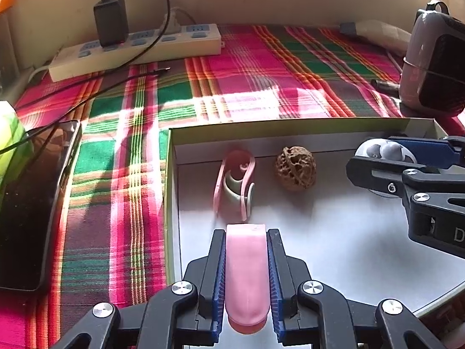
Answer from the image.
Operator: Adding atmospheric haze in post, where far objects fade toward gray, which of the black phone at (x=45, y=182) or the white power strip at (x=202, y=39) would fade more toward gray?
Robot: the white power strip
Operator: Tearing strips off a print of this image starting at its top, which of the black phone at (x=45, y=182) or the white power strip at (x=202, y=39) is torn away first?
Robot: the white power strip
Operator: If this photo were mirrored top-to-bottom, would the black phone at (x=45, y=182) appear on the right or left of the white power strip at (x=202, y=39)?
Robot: left
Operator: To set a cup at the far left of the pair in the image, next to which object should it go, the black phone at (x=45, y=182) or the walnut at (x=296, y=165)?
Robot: the black phone
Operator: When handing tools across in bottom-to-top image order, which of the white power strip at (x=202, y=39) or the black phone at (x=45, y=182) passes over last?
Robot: the white power strip
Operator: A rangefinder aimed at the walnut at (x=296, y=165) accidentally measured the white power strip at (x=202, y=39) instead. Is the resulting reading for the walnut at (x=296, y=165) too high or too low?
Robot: too high
